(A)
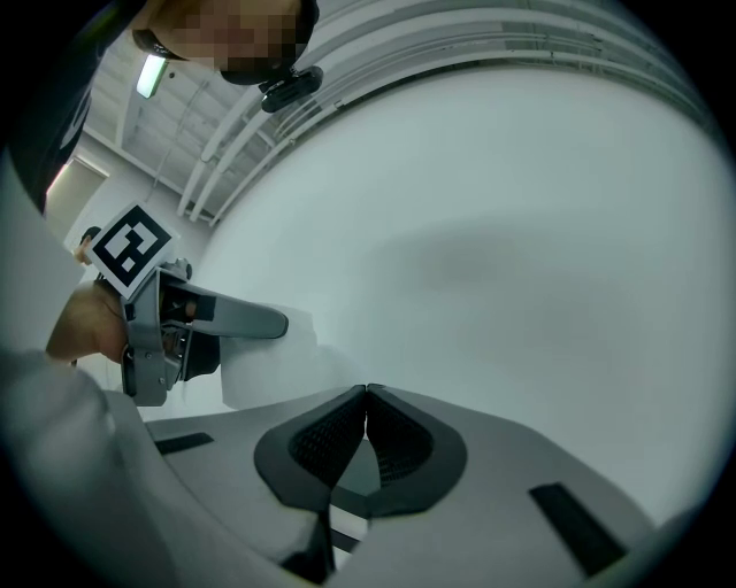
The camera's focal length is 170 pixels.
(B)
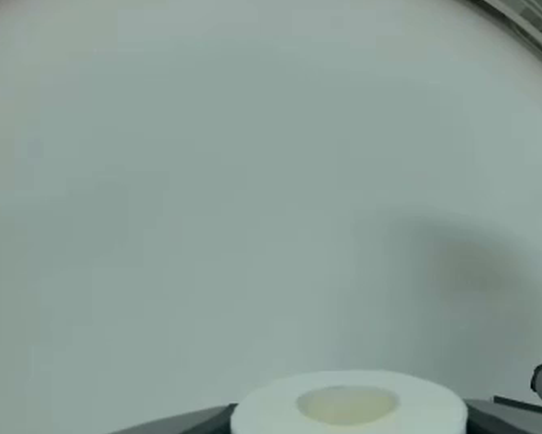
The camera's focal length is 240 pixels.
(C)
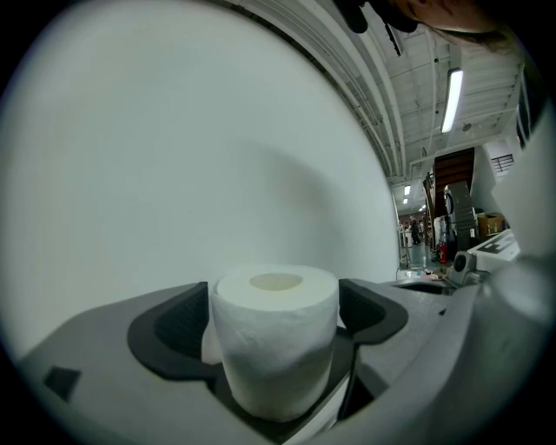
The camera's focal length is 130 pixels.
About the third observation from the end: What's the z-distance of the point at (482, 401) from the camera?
About 135 mm.
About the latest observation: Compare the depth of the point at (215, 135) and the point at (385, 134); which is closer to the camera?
The point at (215, 135).
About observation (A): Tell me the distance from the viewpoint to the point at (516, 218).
173 mm or so.
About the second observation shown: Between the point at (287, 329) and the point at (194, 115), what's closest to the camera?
The closer one is the point at (287, 329).
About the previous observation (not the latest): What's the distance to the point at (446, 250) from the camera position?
I'd estimate 235 mm.
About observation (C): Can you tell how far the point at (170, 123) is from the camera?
I'd say 109 mm.
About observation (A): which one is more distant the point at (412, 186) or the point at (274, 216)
The point at (274, 216).
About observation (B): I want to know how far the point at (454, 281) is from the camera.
219 mm or so.
